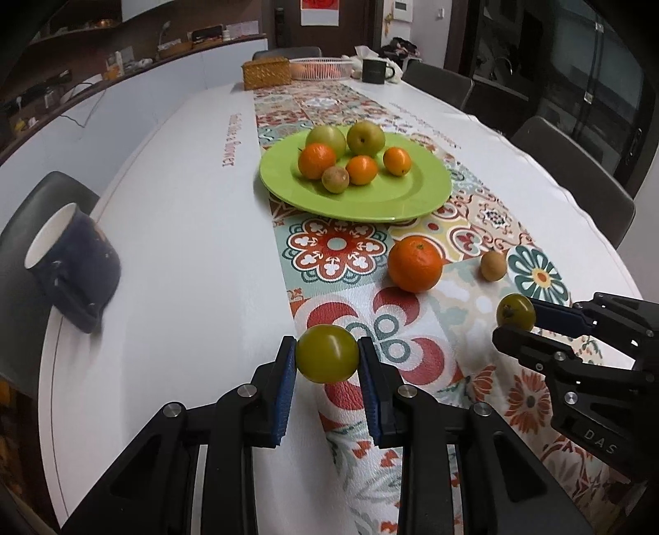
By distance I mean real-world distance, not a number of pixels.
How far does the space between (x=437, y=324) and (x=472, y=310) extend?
1.40 inches

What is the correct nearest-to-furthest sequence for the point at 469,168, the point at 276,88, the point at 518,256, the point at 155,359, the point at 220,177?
the point at 155,359 → the point at 518,256 → the point at 220,177 → the point at 469,168 → the point at 276,88

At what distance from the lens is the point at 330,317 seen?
17.1cm

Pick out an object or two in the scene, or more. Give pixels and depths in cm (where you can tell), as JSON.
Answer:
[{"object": "green tomato", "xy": [328, 359], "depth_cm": 10.1}, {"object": "dark blue mug", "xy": [74, 264]}, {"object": "green plate", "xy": [412, 198], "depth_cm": 23.0}, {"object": "white basket", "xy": [319, 68], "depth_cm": 64.2}, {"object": "black mug", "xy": [375, 71], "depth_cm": 63.3}, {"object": "woven box", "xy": [266, 73], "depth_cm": 58.8}]

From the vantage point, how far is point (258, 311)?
173 mm

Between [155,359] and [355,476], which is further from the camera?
[155,359]

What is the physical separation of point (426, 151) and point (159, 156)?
0.441m

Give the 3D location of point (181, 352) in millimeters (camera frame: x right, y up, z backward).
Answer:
(-102, -51, -152)

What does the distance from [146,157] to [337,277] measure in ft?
1.487

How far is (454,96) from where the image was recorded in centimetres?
57.8

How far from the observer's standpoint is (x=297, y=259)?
7.87 inches

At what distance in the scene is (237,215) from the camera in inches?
9.17

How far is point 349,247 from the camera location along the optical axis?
0.684 ft

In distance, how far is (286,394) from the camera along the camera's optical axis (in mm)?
87

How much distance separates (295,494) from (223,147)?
425 millimetres

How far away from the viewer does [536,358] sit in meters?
0.091

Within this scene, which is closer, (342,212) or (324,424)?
(324,424)

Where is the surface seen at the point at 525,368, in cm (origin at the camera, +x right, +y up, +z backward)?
(15.4, -6.9, -14.2)
